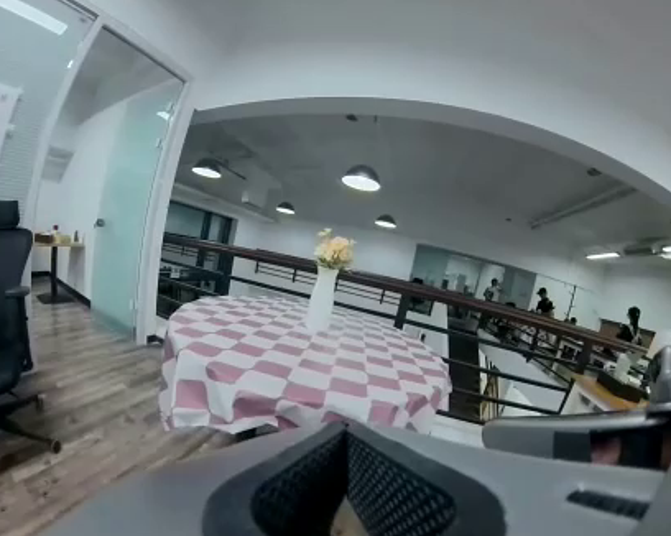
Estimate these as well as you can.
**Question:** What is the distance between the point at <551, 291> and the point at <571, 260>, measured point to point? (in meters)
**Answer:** Close to 1.077 meters.

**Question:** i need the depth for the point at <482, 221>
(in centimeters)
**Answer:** It's about 596.9 centimeters away.

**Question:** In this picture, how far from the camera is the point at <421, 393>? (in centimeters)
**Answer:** Roughly 53.8 centimeters.

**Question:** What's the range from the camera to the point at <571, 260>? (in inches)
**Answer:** Estimated at 208.4 inches.

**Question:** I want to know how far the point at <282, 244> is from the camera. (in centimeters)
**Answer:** Depth: 707.9 centimeters.

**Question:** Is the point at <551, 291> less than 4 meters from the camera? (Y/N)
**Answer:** N

